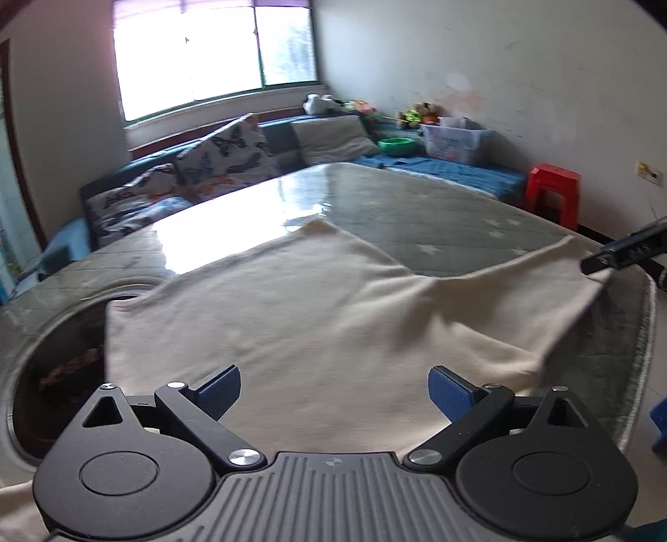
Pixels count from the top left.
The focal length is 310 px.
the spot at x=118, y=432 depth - 5.8 cm
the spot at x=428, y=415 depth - 15.8 cm
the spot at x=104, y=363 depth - 22.6 cm
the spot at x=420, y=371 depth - 18.3 cm
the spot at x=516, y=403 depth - 8.1 cm
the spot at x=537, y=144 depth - 148.2 cm
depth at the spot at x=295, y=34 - 234.4 cm
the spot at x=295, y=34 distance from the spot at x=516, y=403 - 355.1 cm
